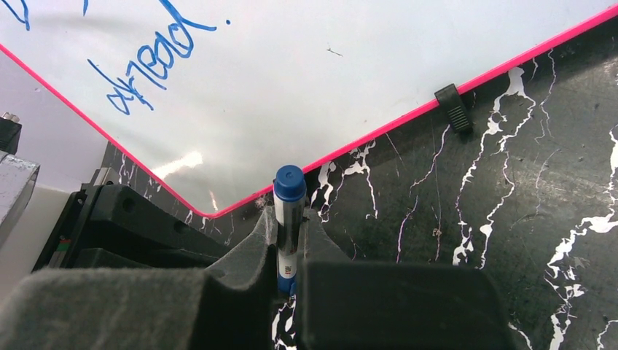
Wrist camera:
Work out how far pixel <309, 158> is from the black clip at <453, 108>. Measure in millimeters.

118 mm.

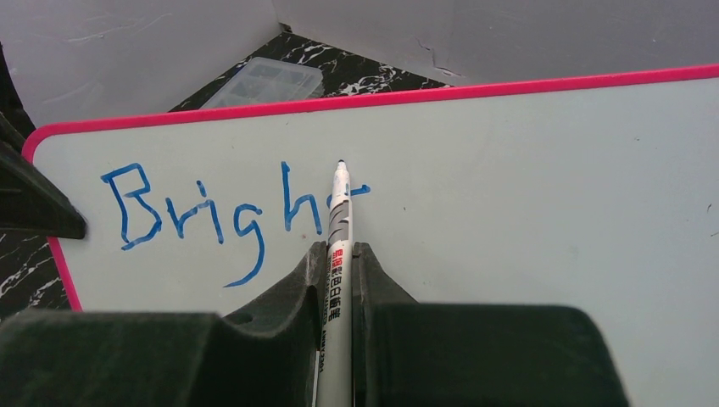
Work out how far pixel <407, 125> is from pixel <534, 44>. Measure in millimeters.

428 mm.

